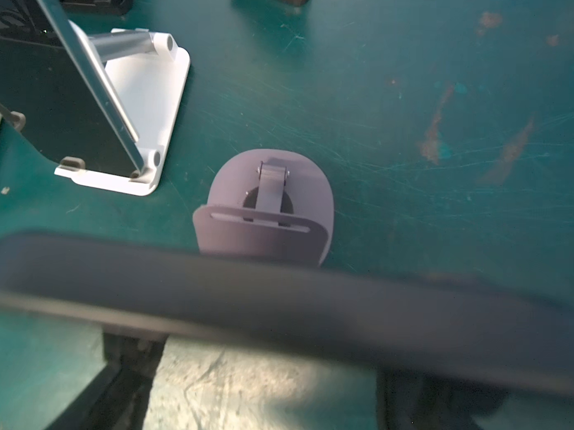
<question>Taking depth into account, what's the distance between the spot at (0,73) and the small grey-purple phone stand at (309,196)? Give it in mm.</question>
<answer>172 mm</answer>
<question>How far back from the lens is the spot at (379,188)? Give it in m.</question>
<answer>0.192 m</answer>
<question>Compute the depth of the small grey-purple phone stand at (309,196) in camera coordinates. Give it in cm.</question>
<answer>18.7 cm</answer>
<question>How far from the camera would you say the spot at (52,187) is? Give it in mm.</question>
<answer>181 mm</answer>
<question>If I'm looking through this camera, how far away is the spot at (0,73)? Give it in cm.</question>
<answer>10.6 cm</answer>
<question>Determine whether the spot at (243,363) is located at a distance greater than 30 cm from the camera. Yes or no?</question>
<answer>no</answer>
